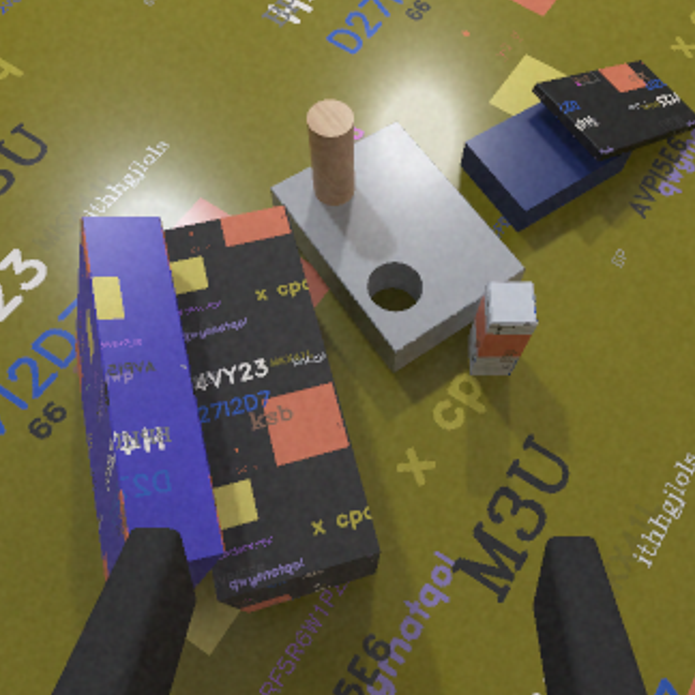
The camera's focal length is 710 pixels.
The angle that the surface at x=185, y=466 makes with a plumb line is 70°.
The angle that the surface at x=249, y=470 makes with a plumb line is 90°.
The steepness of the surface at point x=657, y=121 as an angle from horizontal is 19°.
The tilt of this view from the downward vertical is 23°.
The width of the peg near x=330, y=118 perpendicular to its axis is 1.8cm.
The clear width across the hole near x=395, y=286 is 2.3cm.
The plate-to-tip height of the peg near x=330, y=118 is 4.6cm.
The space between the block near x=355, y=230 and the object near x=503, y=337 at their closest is 0.5cm.
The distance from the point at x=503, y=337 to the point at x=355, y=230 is 8.3cm.
